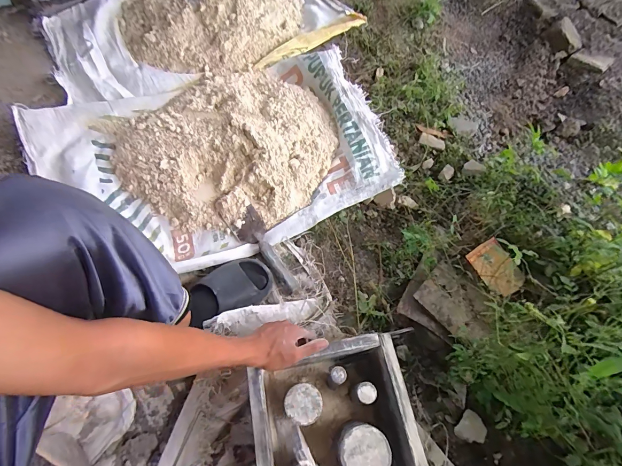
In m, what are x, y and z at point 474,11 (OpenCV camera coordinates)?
(0.548, -0.743, 1.150)

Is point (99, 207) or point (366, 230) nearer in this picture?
point (99, 207)

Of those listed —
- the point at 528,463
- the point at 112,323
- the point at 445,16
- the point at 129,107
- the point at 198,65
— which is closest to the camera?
the point at 112,323

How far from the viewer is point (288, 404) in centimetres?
52.9

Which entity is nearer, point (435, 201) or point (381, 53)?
point (435, 201)

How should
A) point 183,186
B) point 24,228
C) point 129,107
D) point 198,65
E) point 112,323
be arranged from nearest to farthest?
point 24,228 < point 112,323 < point 183,186 < point 129,107 < point 198,65

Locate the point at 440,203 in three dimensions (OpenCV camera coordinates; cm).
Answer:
(31.6, -7.2, 83.6)

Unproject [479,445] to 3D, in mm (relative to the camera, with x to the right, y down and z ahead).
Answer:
(306, 385, 622)

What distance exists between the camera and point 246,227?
77.5cm

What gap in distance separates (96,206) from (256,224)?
0.468 m

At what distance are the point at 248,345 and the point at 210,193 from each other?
415 mm

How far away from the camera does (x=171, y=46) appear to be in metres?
0.955

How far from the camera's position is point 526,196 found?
2.699 feet

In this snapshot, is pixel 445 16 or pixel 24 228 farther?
pixel 445 16

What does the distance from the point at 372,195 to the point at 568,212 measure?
462 millimetres

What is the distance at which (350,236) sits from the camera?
79.9 cm

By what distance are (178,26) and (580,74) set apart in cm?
117.8

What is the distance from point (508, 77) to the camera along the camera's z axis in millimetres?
1061

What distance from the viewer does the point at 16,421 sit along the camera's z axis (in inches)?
12.36

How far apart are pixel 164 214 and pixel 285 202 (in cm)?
27.9

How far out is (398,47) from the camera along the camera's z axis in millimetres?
1054

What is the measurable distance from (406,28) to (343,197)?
671 millimetres

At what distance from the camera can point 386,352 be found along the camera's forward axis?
570 millimetres
